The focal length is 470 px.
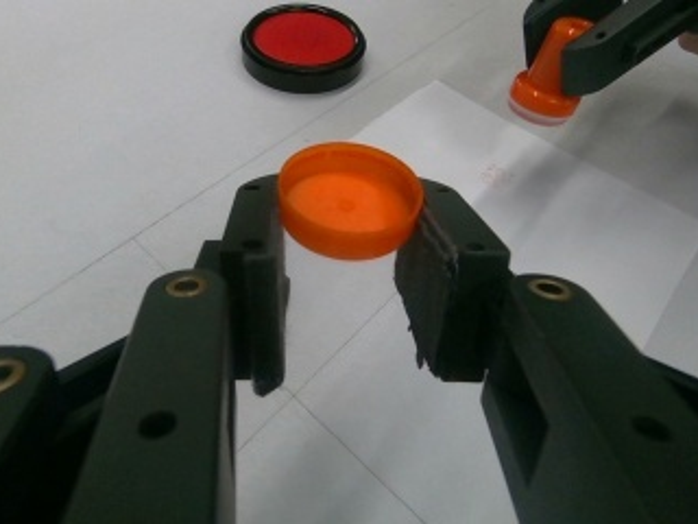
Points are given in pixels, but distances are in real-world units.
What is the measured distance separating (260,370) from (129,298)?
0.333 feet

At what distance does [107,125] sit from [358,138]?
12.1 cm

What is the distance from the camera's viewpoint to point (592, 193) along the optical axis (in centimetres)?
22.8

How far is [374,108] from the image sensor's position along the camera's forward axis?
24.6 cm

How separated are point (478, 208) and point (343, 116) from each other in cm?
8.2

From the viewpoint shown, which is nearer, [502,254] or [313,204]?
[502,254]

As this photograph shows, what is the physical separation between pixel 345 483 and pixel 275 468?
0.021m

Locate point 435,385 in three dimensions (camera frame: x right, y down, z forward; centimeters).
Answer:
(2.9, 4.2, 16.3)

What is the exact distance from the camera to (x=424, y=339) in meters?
0.097

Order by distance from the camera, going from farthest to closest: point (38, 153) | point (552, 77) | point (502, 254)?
point (38, 153) → point (552, 77) → point (502, 254)

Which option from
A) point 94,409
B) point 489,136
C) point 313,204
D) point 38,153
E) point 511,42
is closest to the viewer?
point 94,409

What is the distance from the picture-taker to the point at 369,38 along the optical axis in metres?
0.285

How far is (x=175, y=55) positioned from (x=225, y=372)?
0.245 metres

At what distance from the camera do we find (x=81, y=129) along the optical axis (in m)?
0.213

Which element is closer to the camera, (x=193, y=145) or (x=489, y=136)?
(x=193, y=145)

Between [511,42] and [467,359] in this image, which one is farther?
[511,42]

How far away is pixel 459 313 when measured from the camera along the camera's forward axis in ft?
0.291

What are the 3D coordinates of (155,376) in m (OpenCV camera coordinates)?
(-0.025, 0.015, 0.058)

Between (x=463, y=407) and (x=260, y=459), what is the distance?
6.8 centimetres

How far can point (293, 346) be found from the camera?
0.165 metres

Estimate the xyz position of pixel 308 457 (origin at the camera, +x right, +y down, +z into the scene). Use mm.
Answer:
(-13, 60, 143)

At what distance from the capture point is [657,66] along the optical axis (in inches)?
11.83

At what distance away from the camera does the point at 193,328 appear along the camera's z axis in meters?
0.067
